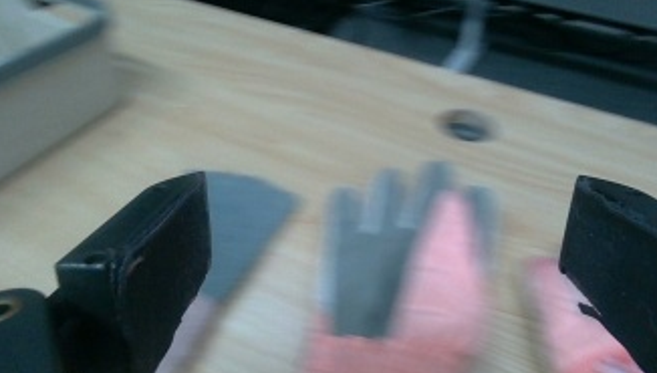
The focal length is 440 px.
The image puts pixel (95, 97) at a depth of 39 cm.
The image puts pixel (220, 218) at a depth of 32 cm.
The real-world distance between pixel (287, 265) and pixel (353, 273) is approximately 6 cm.
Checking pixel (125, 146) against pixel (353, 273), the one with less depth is pixel (353, 273).
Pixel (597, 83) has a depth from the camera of 155 cm.
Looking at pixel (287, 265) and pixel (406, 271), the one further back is pixel (287, 265).
